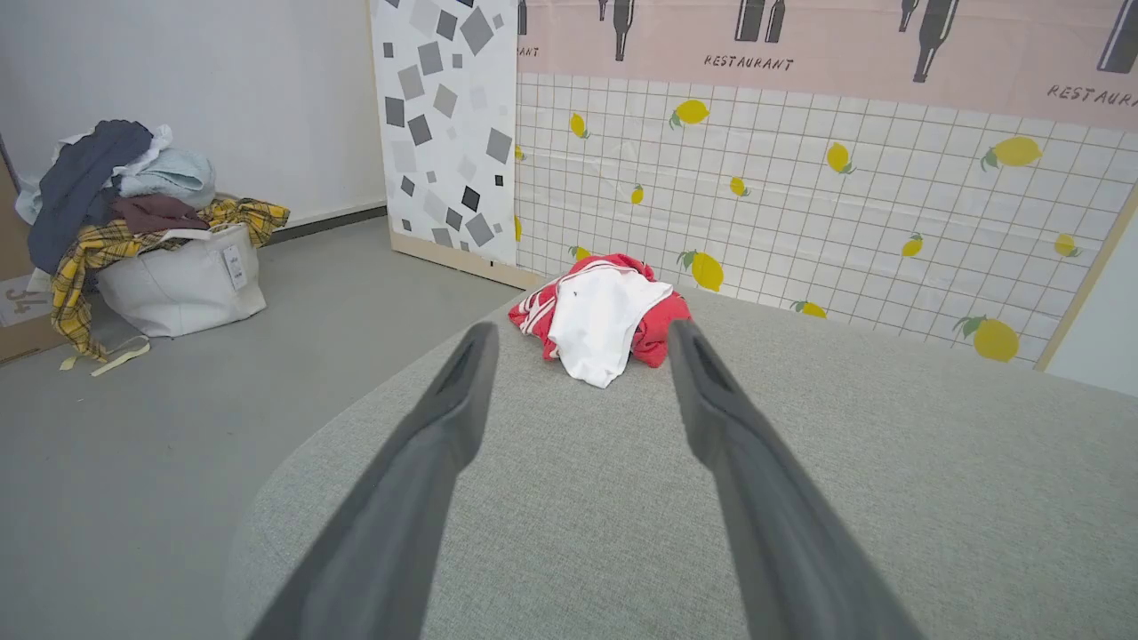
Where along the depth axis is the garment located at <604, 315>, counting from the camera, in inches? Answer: About 16 inches
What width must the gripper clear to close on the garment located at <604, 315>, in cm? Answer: About 8 centimeters
